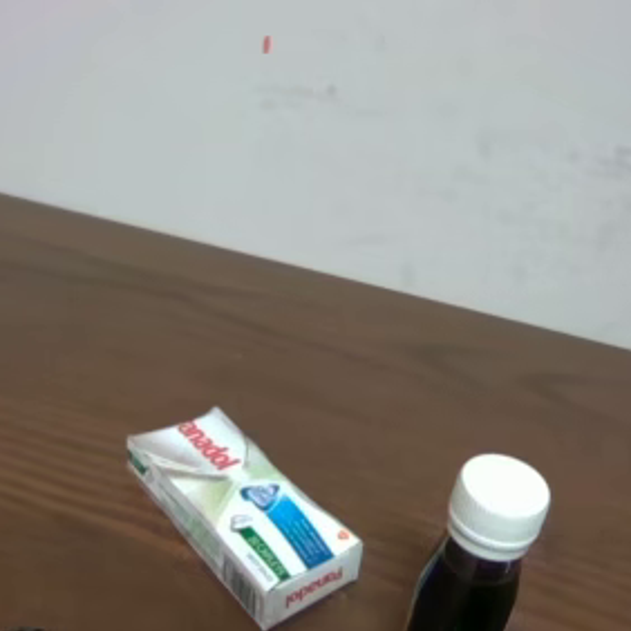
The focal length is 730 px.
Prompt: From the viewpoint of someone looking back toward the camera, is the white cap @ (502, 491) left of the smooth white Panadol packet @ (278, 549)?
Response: yes

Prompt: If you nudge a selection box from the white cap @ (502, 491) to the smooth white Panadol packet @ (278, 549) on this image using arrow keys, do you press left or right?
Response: left

